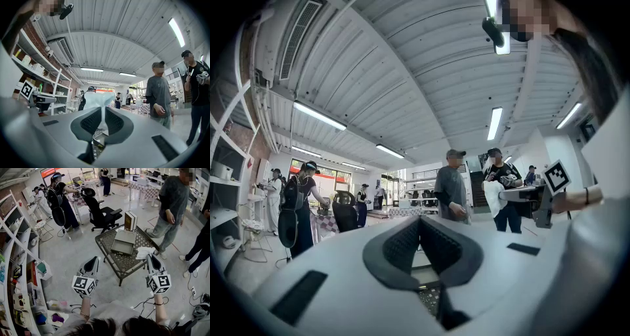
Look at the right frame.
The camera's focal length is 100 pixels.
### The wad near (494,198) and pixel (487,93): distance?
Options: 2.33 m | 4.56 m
2.33 m

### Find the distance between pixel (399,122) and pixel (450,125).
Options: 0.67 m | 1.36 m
1.36 m

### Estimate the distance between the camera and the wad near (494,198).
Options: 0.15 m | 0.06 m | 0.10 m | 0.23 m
0.23 m

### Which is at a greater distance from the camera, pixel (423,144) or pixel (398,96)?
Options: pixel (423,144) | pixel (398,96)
pixel (423,144)

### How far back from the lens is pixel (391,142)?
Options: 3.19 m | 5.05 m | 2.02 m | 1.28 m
3.19 m

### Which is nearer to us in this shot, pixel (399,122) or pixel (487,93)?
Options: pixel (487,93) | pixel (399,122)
pixel (487,93)

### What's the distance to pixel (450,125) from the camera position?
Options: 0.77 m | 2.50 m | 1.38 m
2.50 m

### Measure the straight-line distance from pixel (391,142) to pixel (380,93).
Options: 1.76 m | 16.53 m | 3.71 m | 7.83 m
1.76 m

